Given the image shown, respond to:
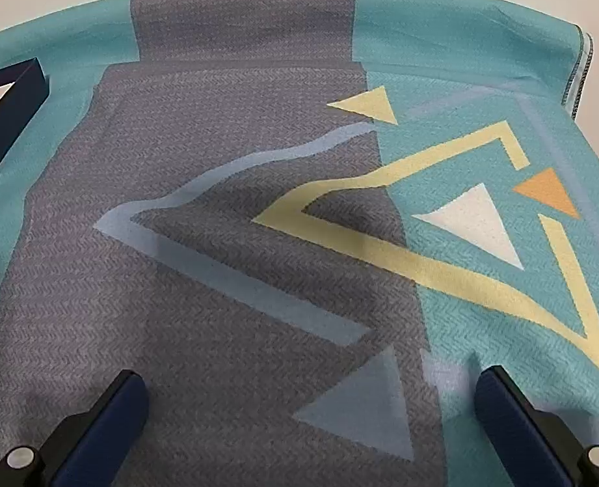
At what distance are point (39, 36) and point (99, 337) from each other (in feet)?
0.96

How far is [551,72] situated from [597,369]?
0.27m

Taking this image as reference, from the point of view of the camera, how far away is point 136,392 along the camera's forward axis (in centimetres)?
10.1

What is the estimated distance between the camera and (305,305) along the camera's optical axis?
127mm

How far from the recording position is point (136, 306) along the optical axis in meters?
0.13

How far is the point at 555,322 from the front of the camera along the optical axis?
4.59 inches

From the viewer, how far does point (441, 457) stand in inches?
3.74

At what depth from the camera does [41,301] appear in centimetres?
13.0

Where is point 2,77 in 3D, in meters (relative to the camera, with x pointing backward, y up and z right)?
(-0.218, 0.127, -0.222)

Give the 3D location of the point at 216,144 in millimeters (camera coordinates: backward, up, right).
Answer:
(-179, 46, -38)

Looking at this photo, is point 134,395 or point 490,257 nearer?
point 134,395

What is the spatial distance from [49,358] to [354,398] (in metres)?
0.10

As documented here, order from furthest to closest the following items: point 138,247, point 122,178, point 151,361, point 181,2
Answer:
point 181,2, point 122,178, point 138,247, point 151,361

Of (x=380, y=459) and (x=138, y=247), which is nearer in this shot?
(x=380, y=459)

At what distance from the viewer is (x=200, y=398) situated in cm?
10.9

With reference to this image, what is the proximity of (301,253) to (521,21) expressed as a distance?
27.0 centimetres

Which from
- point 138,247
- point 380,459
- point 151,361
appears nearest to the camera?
point 380,459

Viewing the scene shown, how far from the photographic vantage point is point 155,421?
104 millimetres

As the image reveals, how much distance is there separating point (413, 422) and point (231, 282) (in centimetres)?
7.4

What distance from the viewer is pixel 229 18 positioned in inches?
10.26

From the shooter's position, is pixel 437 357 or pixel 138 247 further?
pixel 138 247

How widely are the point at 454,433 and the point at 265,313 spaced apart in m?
0.07

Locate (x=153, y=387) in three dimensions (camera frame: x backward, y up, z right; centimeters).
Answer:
(-11.1, -4.4, -4.5)
